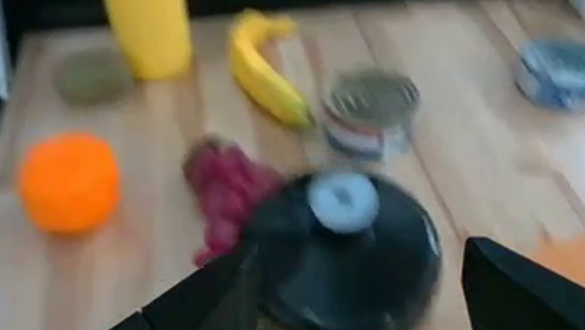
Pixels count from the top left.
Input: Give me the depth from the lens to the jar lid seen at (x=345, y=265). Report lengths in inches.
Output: 6.1
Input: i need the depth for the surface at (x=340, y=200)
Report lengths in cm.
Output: 15.7
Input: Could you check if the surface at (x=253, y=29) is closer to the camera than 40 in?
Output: Yes.
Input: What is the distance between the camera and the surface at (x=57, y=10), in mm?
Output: 630
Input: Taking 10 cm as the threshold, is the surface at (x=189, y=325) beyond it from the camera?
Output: No.
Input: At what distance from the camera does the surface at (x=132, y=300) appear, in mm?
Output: 388
